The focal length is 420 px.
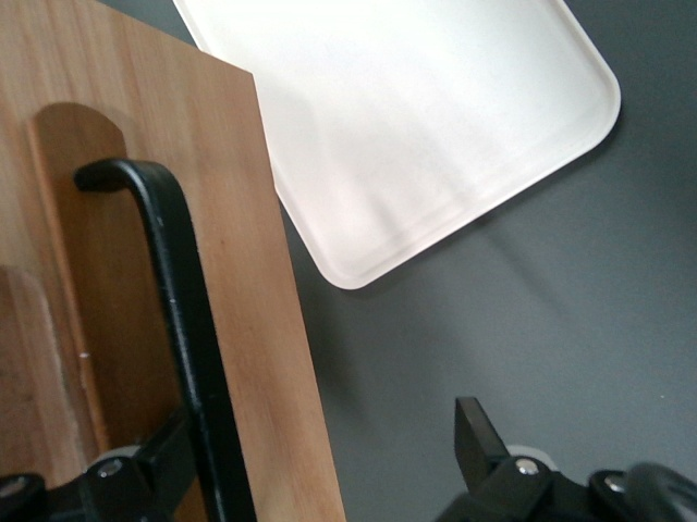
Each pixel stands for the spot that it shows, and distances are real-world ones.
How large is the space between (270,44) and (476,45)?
19.1 cm

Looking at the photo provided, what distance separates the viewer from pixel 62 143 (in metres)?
0.120

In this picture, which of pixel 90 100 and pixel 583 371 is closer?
pixel 90 100

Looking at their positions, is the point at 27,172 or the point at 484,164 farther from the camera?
the point at 484,164

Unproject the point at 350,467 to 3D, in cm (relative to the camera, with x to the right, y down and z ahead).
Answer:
(-0.3, 20.8, 42.2)

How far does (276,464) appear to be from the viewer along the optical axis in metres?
0.187

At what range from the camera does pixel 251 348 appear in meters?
0.185

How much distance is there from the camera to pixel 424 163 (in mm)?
344

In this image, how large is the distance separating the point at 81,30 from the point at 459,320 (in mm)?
307

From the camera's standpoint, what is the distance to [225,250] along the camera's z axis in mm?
179

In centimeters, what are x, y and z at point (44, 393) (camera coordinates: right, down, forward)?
(-8.6, 3.7, 11.6)

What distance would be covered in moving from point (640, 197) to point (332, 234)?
0.241 m

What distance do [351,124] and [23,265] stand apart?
29.6 centimetres

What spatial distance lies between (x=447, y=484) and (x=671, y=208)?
0.944 feet

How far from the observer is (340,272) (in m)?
0.392

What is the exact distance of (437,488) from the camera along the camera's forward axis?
15.03 inches

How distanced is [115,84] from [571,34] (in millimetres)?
291

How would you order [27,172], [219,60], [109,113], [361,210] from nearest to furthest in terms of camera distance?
[27,172] → [109,113] → [219,60] → [361,210]

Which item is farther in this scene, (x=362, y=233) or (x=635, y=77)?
(x=362, y=233)

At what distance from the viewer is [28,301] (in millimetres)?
113

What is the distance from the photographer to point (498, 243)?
1.080 feet

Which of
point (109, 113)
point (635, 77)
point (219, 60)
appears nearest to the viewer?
point (109, 113)

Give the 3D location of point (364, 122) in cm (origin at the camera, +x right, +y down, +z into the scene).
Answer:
(0.9, -12.0, 36.1)
